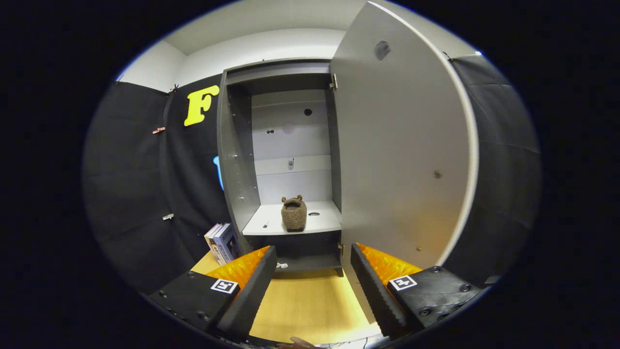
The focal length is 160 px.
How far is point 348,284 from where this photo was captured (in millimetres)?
512

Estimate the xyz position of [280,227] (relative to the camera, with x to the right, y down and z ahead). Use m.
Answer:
(-0.111, 0.174, 0.495)

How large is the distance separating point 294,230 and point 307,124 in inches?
20.05

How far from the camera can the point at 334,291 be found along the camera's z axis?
0.475m

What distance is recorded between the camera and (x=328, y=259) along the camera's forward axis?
542 millimetres

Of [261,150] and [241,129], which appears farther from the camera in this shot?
[261,150]

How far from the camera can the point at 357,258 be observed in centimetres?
11.8

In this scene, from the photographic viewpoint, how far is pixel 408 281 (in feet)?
0.201

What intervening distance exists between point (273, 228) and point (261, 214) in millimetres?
146

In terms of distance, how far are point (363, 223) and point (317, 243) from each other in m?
0.407

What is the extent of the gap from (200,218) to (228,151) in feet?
2.385

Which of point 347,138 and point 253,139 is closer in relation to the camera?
point 347,138

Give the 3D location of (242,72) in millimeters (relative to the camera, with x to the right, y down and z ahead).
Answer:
(-225, -392, 346)

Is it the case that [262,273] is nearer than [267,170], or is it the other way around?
[262,273]

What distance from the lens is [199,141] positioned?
2.464 feet

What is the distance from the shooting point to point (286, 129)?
0.665 meters

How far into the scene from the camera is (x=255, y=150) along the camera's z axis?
0.670 m

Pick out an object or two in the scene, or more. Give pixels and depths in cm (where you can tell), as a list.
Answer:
- wooden tabletop [310, 305]
- cabinet door [402, 145]
- shoe cabinet [286, 159]: 69.0 cm
- fuzzy brown shoe [294, 214]: 46.6 cm
